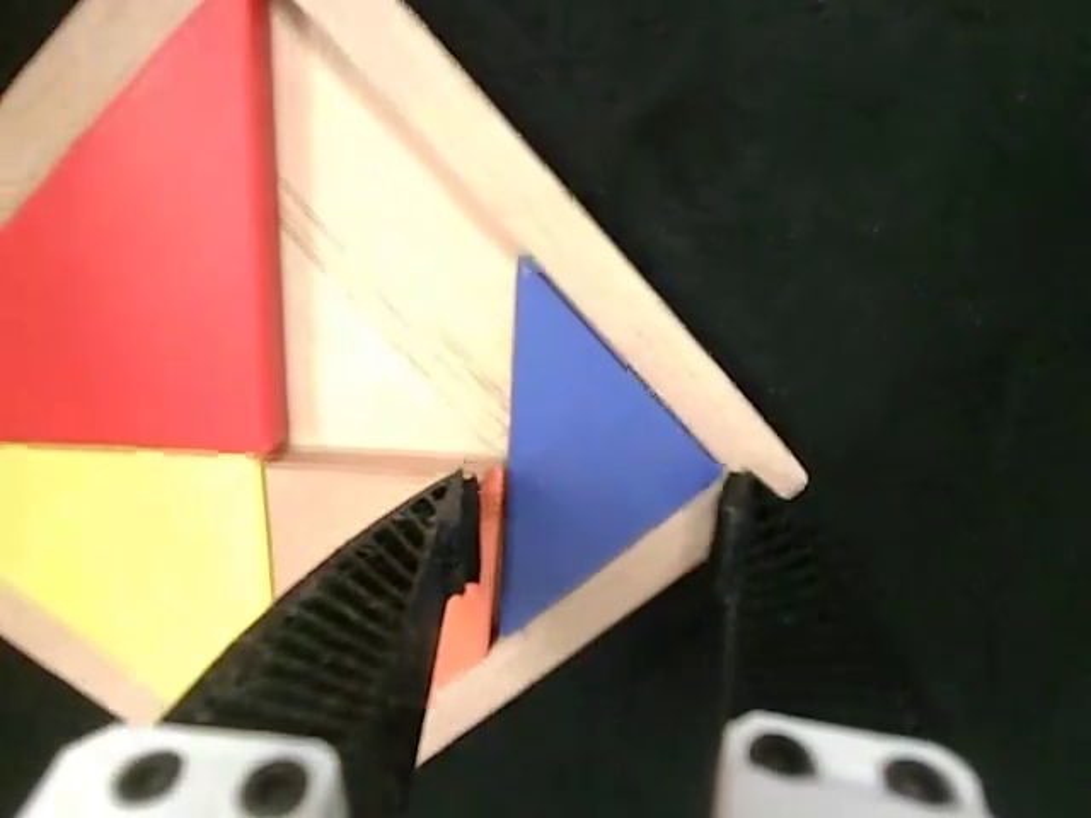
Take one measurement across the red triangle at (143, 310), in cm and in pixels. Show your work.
Real size ≈ 5.6 cm
Edge pixels: (143, 65), (143, 445)
Size in pixels = 445 - 65 = 380 px
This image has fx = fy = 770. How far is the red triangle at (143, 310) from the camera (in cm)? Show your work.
Depth = focal length * real size / size in pixels = 770 * 5.6 / 380 = 11.3 cm
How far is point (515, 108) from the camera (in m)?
0.116
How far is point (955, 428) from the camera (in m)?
0.139
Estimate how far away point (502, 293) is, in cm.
12.4
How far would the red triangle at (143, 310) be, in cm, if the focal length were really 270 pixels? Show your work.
Depth = focal length * real size / size in pixels = 270 * 5.6 / 380 = 4.0 cm
